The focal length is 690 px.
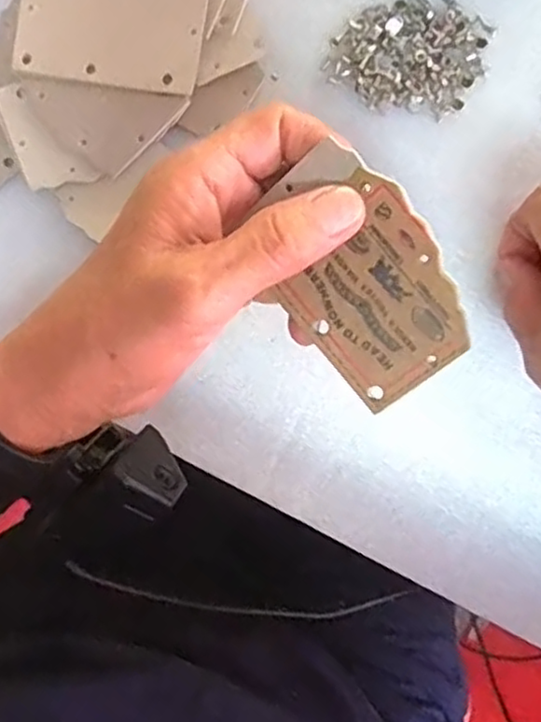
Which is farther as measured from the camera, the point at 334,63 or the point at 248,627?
the point at 248,627

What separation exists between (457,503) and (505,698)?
665 mm

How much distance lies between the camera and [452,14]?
0.329m

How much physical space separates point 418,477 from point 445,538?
28 millimetres

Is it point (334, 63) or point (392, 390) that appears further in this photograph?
point (334, 63)

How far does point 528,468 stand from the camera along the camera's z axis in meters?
0.309

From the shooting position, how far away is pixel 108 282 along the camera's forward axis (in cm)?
21.6

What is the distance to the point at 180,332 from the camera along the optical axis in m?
0.211

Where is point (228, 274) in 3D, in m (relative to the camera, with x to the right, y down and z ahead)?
(-0.013, -0.026, 0.208)

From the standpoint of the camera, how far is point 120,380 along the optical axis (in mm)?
221

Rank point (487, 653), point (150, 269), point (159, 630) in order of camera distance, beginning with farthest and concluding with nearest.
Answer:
point (487, 653) > point (159, 630) > point (150, 269)

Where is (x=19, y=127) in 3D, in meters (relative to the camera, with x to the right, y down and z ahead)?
(-0.119, -0.110, 0.316)

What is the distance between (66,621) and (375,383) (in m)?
0.222

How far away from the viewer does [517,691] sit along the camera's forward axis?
2.777 feet

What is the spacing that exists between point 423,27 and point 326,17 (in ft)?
0.153

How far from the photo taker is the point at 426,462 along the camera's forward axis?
0.310 metres

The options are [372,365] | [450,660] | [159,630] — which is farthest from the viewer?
[450,660]

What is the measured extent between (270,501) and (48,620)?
0.145m

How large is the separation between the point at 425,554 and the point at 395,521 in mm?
19

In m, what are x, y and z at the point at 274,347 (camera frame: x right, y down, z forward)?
(0.002, -0.006, 0.316)

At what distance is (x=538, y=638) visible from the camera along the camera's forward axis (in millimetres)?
303

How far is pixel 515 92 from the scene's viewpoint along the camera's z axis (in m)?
0.327

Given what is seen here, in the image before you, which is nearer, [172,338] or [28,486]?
[172,338]
